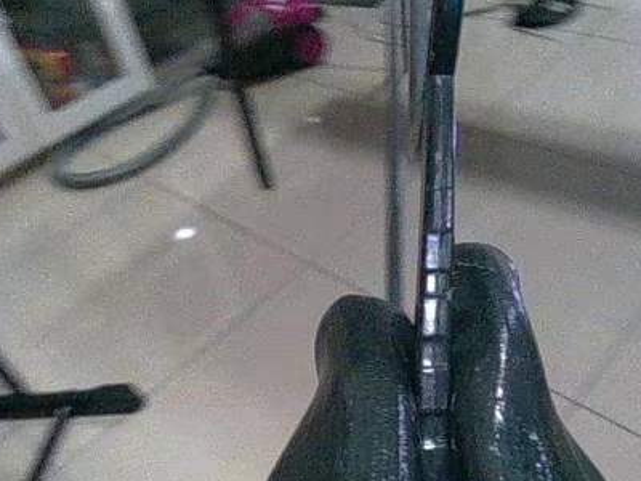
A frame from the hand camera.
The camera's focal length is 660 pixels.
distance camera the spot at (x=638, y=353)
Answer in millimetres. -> 909
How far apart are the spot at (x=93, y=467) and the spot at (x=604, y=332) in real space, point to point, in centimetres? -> 77.8
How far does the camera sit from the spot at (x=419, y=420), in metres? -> 0.069
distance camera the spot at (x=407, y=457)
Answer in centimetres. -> 6.4
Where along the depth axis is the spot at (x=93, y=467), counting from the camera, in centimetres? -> 95.7
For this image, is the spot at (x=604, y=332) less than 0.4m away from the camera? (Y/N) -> N
